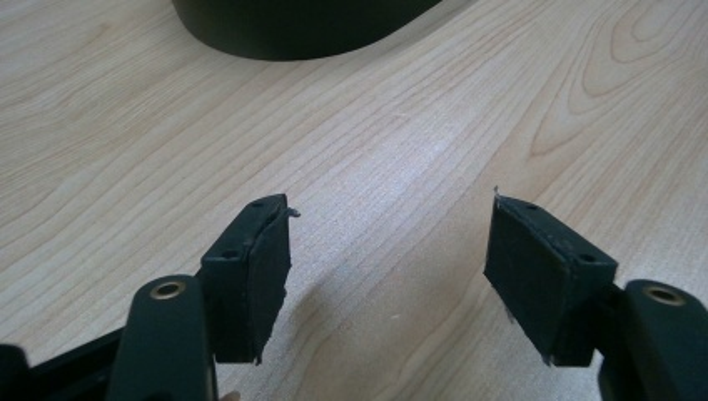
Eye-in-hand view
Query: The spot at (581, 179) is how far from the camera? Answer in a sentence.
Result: The depth is 0.134 m.
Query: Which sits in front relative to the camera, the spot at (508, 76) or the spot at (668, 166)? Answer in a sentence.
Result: The spot at (668, 166) is in front.
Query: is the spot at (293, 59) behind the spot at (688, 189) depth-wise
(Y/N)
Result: Y
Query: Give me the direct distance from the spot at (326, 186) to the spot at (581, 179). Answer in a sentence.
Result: The distance is about 0.096 m.
